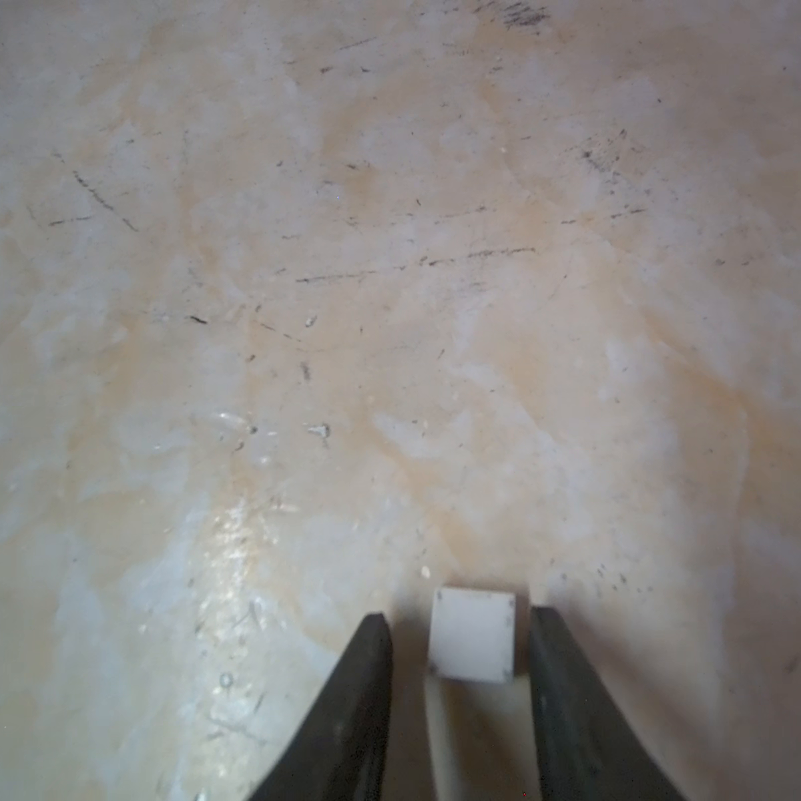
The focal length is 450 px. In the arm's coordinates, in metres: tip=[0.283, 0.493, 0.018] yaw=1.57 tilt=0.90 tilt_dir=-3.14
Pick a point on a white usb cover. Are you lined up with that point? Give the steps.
White usb cover: at (472, 635)
Where the gripper would land if it went straight down: (458, 649)
Error right in the image ≈ 0.003 m
Error up in the image ≈ 0.002 m
Image right, in the arm's axes = (cos(yaw), sin(yaw)) = (cos(1.57), sin(1.57)) = (0.001, 1.000)
Image up, in the arm's axes = (-sin(yaw), cos(yaw)) = (-1.000, 0.001)
Move = error right × image right + error up × image up = 0.003 × (0.001, 1.000) + 0.002 × (-1.000, 0.001) = (-0.002, 0.003) m
New position = tip + move = (0.283, 0.493) + (-0.002, 0.003) = (0.281, 0.496) m
Distance to move = √((-0.002)² + 0.003²) = 0.004 m
Lined up (within 0.02 m)? 0.004 < 0.02, so yes
